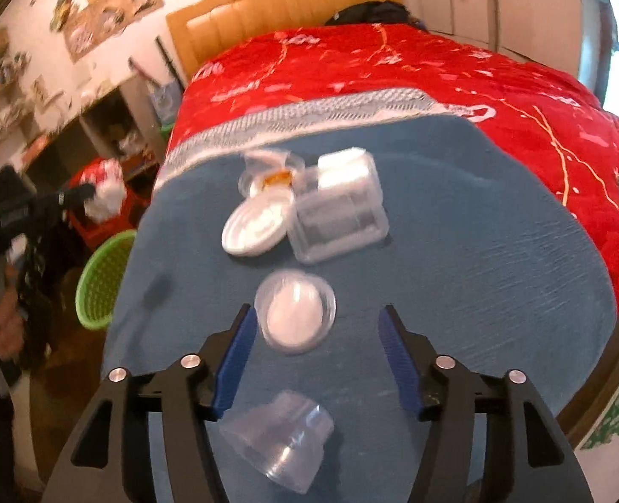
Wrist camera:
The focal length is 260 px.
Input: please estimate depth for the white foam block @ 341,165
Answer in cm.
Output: Roughly 29.7 centimeters.
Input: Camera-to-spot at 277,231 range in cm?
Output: That's 24.4 centimeters.
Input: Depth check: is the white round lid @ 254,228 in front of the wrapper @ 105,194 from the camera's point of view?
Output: nope
